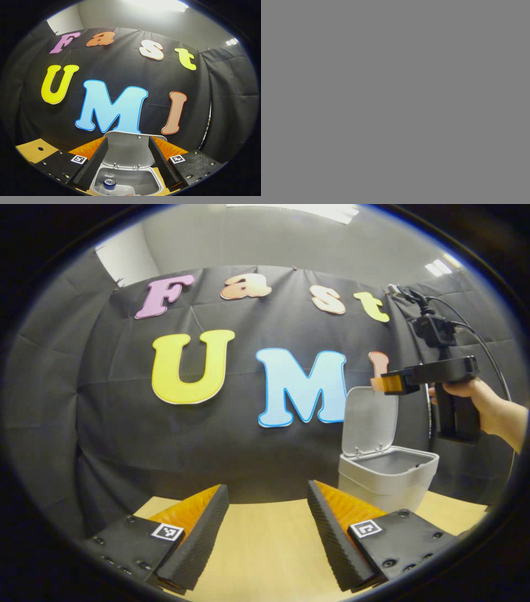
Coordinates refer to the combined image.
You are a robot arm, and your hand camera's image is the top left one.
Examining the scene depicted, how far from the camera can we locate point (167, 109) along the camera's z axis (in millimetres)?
448

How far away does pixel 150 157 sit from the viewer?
8.63 inches

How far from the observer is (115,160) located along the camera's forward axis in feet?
0.712

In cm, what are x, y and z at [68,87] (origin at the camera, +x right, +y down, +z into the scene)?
(-35.2, -7.0, 39.6)

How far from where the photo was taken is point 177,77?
0.496 m

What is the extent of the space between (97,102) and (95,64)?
252mm

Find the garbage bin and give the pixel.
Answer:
(154,181)

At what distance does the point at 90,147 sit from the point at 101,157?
0.025 meters

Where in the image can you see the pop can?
(109, 183)

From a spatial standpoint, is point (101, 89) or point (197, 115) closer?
point (101, 89)

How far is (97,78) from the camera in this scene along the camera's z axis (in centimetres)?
42.7

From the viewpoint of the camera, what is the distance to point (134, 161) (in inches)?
8.64

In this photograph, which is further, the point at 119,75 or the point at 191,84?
the point at 191,84

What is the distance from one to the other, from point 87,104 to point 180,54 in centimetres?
79.3

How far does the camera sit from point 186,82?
50.3cm

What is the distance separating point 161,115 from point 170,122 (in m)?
0.080

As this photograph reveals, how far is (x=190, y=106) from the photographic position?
493 millimetres

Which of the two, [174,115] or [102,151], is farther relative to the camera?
[174,115]

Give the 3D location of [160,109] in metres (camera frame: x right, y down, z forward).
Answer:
(0.163, 0.068, 0.441)
